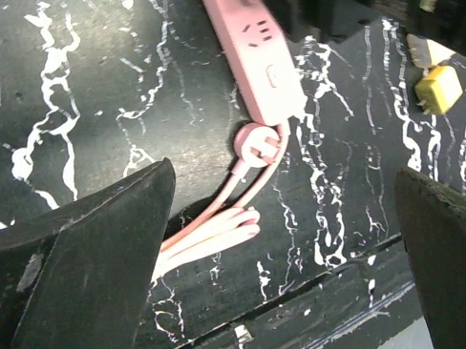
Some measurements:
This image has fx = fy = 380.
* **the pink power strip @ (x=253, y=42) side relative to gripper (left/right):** left
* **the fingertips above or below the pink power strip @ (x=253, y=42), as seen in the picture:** below
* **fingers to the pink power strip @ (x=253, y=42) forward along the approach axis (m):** 0.16
